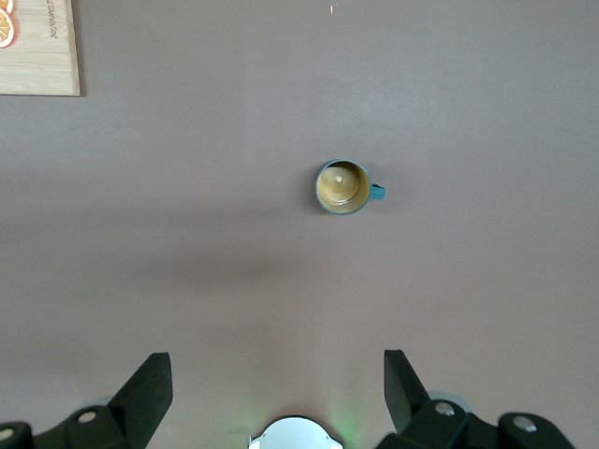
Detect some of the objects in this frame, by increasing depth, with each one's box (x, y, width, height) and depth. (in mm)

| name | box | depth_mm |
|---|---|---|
| wooden cutting board | [0, 0, 80, 96] | 589 |
| blue mug | [315, 159, 71, 56] | 613 |

